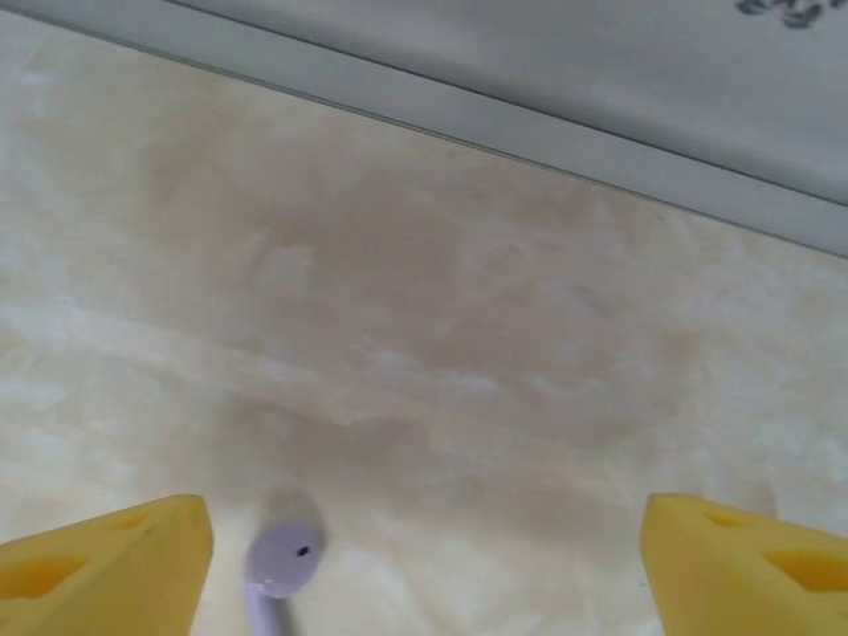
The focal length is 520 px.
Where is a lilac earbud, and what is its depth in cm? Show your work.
Location: (284, 555)
Edges: (247, 562), (299, 588)
Size in the image = √((299 − 247)² + (588 − 562)²) = 58 px
Real size ≈ 1.4 cm
Distance from the camera = focal length × real size ÷ size in the image = 520 × 1.4 ÷ 58 = 12.6 cm
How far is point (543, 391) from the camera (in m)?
0.141
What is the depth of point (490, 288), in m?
0.147
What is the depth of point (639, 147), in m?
0.173
